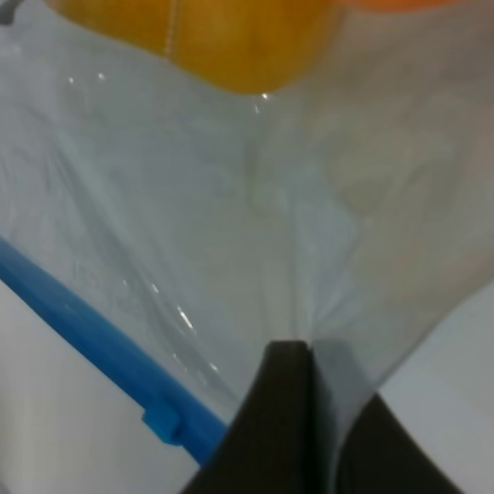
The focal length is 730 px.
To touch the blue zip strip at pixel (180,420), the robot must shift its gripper 0.044 m to the left, 0.116 m down and 0.139 m forward.
